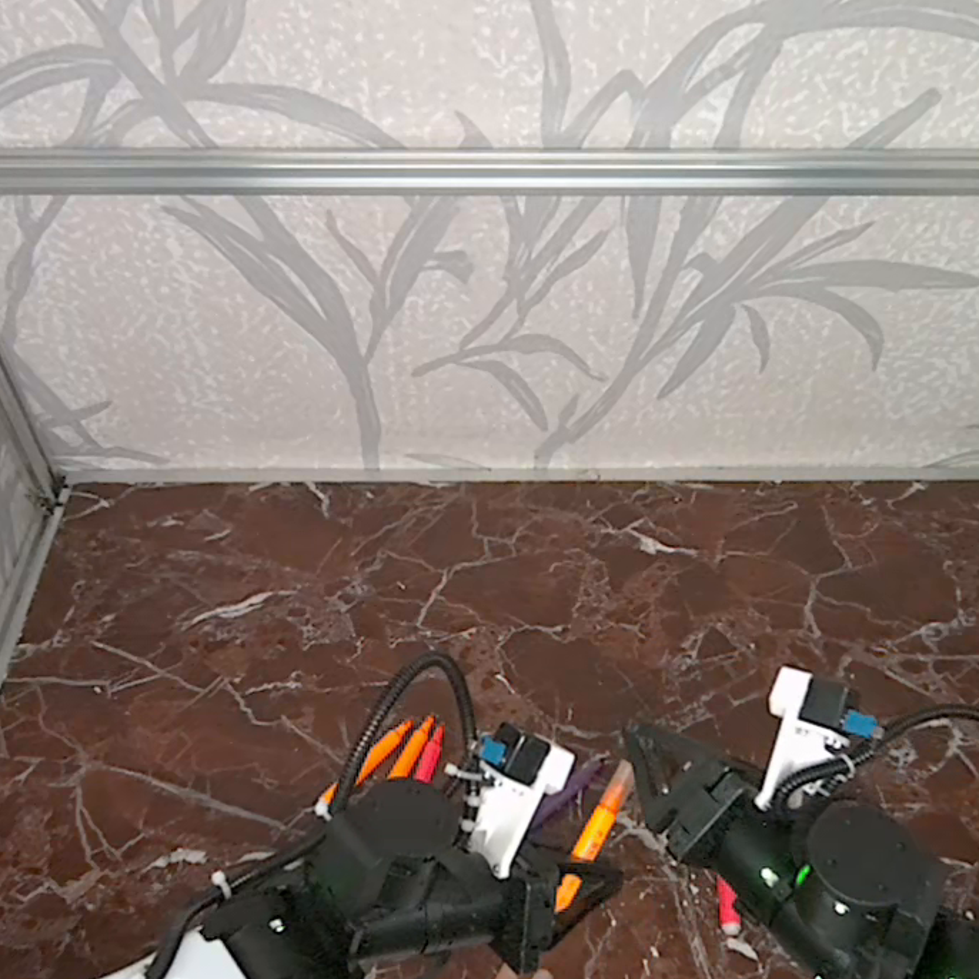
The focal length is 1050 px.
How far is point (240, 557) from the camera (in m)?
1.170
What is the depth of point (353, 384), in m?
1.186
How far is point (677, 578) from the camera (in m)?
1.151
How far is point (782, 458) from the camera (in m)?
1.273
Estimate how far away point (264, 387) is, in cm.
118.1
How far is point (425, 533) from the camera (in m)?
1.195
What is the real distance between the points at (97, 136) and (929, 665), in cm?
95.3
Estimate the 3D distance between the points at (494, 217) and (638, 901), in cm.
65.6
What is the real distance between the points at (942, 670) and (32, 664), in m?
0.931
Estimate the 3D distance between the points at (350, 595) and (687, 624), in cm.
36.1
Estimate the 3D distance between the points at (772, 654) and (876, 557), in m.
0.195
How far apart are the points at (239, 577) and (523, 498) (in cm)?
33.3
